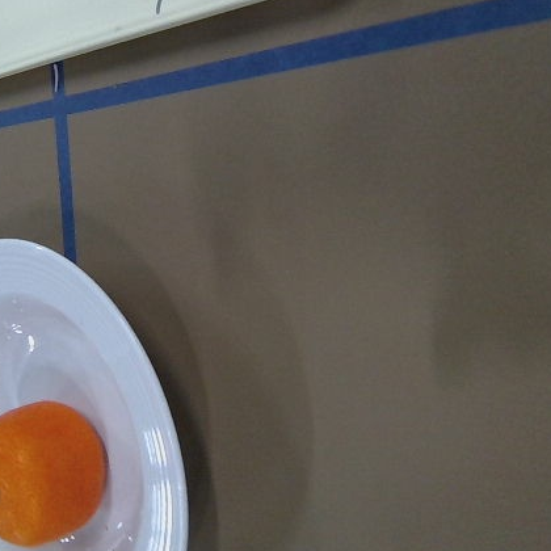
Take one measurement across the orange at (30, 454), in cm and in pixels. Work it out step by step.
Real span ≈ 6.8 cm
Opposite edges: (15, 408), (58, 538)
Span in the image = √((58 - 15)² + (538 - 408)²) = 137 px
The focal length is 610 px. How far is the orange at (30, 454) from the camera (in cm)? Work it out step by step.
Depth = focal length · real span / span in the image = 610 · 6.8 / 137 = 30.3 cm
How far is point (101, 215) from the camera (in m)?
0.32
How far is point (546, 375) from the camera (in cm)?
19.7
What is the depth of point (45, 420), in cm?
31.4
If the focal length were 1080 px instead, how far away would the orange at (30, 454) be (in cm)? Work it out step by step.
Depth = focal length · real span / span in the image = 1080 · 6.8 / 137 = 53.6 cm
